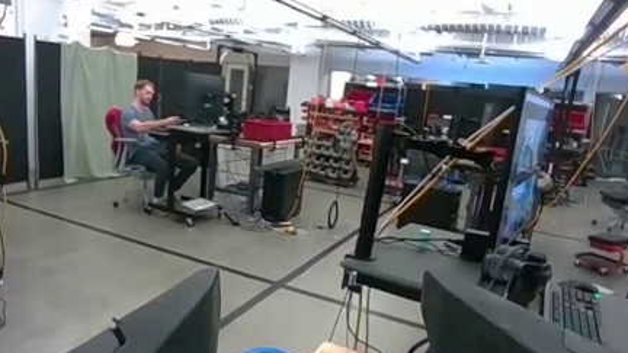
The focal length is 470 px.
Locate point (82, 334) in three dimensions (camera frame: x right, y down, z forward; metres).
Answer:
(-1.284, 0.876, 2.460)

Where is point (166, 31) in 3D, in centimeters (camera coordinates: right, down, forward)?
(-177.0, -173.3, 561.2)

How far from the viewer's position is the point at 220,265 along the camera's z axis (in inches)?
144.46

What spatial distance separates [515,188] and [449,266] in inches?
11.82

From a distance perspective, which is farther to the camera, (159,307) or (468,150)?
(468,150)

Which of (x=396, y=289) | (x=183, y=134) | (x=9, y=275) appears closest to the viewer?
(x=396, y=289)

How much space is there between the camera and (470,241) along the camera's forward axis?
5.019 feet

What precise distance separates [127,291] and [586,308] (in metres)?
2.625

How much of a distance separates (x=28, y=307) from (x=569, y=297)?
2802 mm

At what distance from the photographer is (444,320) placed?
0.094 m

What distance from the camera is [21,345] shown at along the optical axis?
2299 millimetres

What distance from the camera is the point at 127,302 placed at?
9.405ft

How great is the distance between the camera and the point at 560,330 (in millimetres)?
75

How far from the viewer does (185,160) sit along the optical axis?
490.0 cm

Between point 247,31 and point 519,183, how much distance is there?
15.875 ft

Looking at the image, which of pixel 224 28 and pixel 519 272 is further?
pixel 224 28

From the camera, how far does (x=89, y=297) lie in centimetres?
287.0
